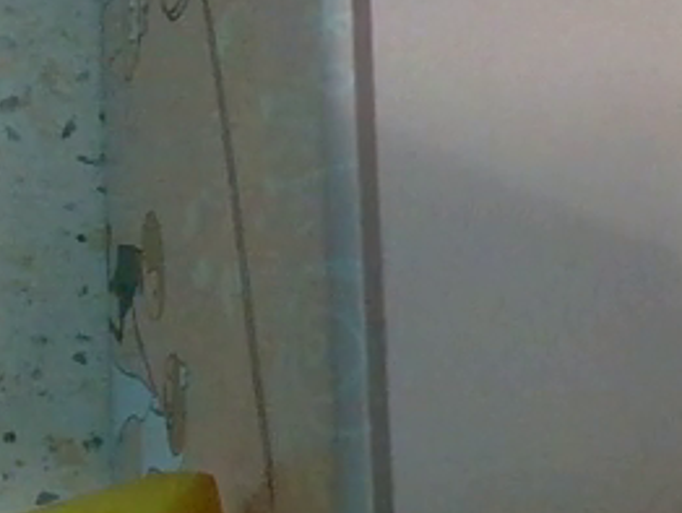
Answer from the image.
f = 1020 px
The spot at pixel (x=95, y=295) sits 6 in from the camera.
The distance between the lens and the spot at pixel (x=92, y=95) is 6 in.
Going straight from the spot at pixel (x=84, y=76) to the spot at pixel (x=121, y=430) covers 2 in.
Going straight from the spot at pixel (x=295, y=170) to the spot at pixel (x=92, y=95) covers 3 in.
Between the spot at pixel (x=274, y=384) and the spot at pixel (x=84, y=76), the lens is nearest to the spot at pixel (x=274, y=384).
